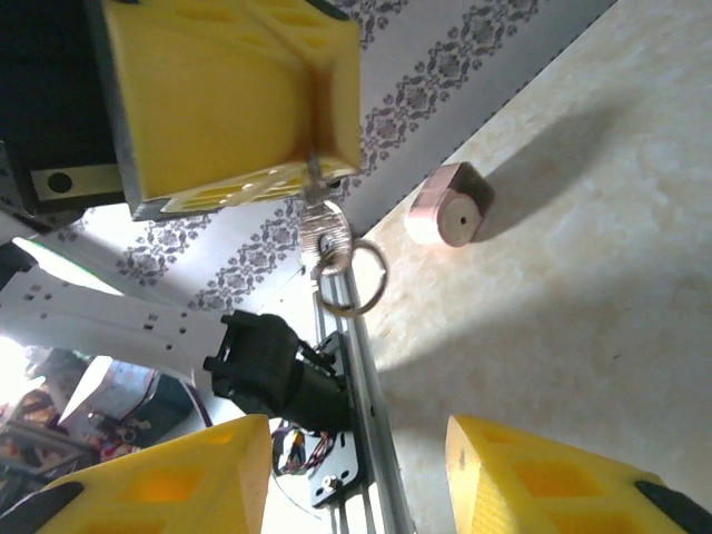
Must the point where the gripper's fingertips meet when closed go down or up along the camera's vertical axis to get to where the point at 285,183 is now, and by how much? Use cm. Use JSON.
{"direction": "up", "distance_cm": 5.5}

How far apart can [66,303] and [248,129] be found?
39.9cm

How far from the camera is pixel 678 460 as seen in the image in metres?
0.241

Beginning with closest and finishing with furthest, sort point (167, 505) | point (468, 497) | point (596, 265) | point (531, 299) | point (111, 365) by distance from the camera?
point (167, 505) → point (468, 497) → point (596, 265) → point (531, 299) → point (111, 365)

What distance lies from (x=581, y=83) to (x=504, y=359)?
33.5 cm

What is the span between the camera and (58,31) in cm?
10.9

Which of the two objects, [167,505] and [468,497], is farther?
[468,497]

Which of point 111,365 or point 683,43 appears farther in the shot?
point 111,365

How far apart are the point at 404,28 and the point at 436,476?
52.9 centimetres

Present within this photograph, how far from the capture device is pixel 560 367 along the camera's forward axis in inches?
12.65

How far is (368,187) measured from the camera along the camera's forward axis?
2.246ft

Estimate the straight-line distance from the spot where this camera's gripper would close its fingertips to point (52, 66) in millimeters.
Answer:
120

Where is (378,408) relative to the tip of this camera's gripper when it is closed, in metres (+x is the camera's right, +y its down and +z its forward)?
(0.022, 0.101, 0.341)

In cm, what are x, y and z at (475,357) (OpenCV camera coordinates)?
(10.5, 7.5, 38.4)

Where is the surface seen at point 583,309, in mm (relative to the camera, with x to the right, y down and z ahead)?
(174, 29, 334)

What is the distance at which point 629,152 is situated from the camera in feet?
1.258

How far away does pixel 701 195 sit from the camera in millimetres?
315

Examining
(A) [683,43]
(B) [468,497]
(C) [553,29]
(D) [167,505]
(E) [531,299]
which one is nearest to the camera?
(D) [167,505]

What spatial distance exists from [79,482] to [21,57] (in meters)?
0.104

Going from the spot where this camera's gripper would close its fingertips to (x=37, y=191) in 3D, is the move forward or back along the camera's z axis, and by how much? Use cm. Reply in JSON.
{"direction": "forward", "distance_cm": 3.2}

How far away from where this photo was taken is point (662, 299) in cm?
29.5

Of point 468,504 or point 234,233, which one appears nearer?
point 468,504

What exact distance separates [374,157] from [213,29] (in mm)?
604

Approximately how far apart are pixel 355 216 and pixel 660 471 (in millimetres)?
536

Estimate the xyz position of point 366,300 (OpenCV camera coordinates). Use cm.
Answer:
(1.3, 3.7, 55.7)

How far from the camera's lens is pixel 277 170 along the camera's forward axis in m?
0.078

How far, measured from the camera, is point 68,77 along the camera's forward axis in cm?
11.5
